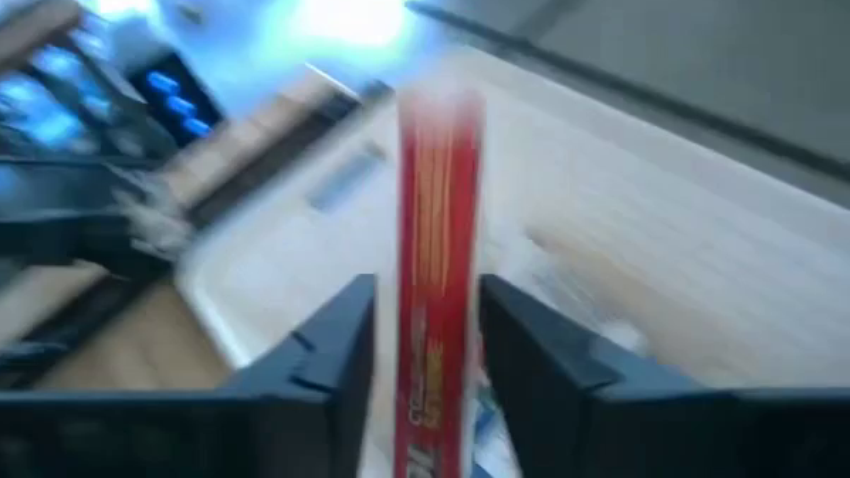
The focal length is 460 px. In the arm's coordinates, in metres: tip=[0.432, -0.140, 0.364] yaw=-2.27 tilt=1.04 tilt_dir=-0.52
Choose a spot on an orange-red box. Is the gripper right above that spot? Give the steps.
Orange-red box: pixel (439, 267)
Where the gripper would land: (440, 302)
Offset right in the picture: about 0.005 m
Offset up in the picture: about -0.003 m
Picture right, in the arm's axes = (cos(yaw), sin(yaw)) = (cos(-2.27), sin(-2.27)) = (-0.644, -0.765)
Picture up, in the arm's axes = (-sin(yaw), cos(yaw)) = (0.765, -0.644)
Move = offset right * picture right + offset up * picture up = 0.005 * (-0.644, -0.765) + (-0.003) * (0.765, -0.644) = (-0.006, -0.002) m
Target = tip + move = (0.432, -0.140) + (-0.006, -0.002) = (0.426, -0.142) m
Distance to move = sqrt((-0.006)^2 + (-0.002)^2) = 0.006 m
Lined up (within 0.02 m)? 0.006 < 0.02, so yes
